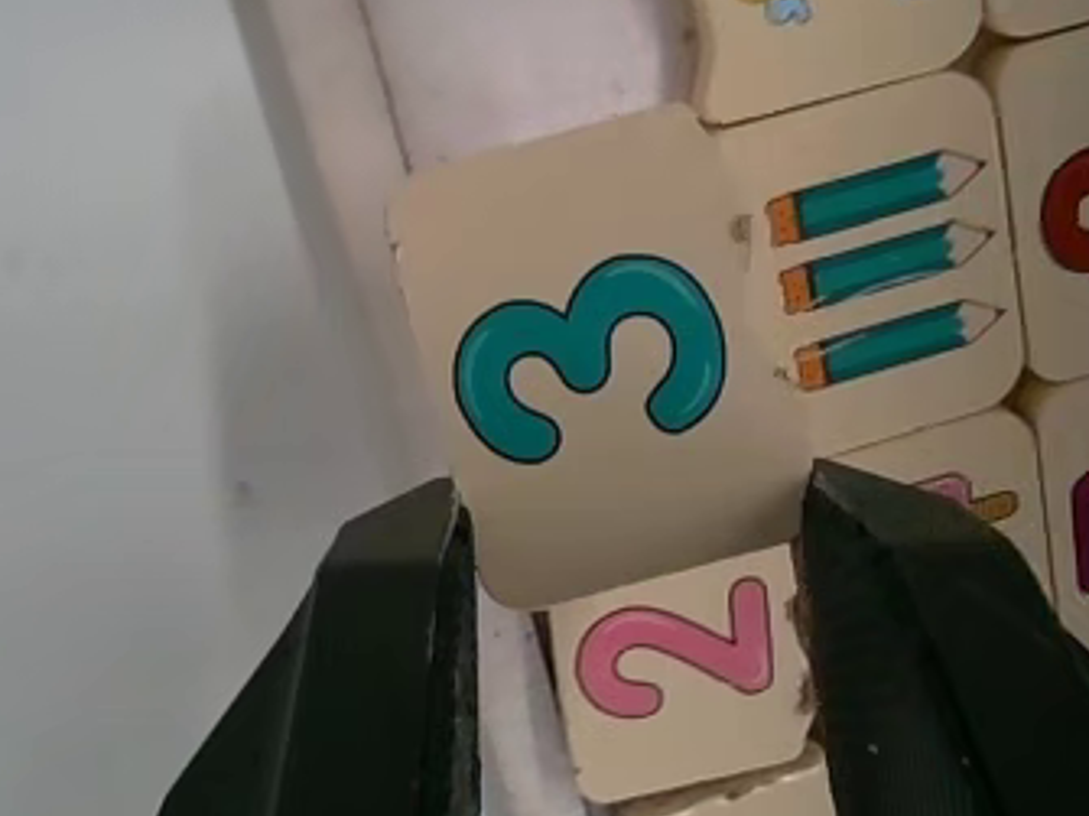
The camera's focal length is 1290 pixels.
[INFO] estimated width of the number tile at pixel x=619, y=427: 0.024 m
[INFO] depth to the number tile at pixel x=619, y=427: 0.096 m
